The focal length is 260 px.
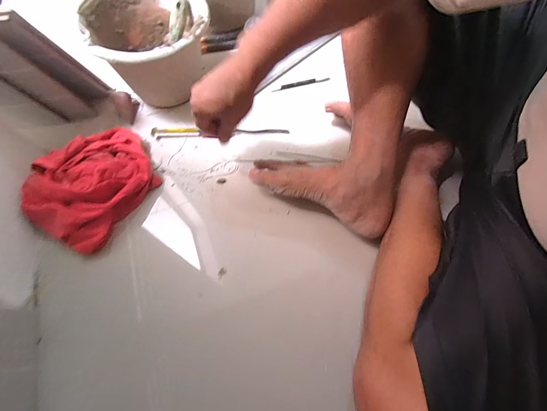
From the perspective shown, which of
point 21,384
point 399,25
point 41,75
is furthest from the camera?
point 41,75

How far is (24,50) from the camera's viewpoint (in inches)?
16.78

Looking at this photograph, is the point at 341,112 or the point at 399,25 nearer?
the point at 399,25

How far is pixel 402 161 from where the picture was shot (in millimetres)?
462

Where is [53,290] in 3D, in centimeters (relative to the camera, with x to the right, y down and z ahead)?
(-39.1, 15.1, 46.4)

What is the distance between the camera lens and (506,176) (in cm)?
30.5

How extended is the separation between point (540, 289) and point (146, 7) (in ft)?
2.707

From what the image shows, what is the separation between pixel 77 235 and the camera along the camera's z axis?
432 mm

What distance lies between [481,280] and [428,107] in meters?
0.317

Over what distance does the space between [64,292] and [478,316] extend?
63.3cm

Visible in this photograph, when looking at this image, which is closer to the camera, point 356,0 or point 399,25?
point 356,0

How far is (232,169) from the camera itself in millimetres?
532

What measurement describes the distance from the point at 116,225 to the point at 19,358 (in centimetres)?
22.5

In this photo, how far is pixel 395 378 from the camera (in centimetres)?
27.5

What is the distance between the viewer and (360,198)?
1.335 ft

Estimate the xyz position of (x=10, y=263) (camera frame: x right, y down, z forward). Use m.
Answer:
(-0.401, 0.088, 0.399)

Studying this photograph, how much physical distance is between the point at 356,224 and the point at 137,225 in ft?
1.307

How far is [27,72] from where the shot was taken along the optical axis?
1.428ft

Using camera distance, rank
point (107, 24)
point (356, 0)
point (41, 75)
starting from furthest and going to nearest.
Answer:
point (107, 24)
point (41, 75)
point (356, 0)

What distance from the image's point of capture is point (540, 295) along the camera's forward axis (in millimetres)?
276

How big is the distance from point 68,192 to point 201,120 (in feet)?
0.835

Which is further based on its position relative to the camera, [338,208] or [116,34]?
[116,34]

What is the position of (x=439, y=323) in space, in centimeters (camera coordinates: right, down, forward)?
(17.6, 12.5, 27.7)
